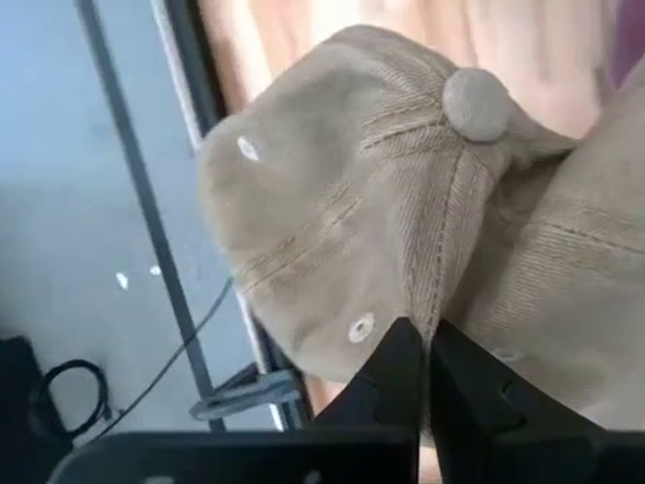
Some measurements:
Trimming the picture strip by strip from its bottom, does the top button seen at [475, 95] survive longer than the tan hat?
yes
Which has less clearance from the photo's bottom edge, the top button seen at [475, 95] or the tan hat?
the tan hat
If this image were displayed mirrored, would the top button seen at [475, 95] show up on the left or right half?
left
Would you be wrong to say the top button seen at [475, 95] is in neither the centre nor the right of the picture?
yes
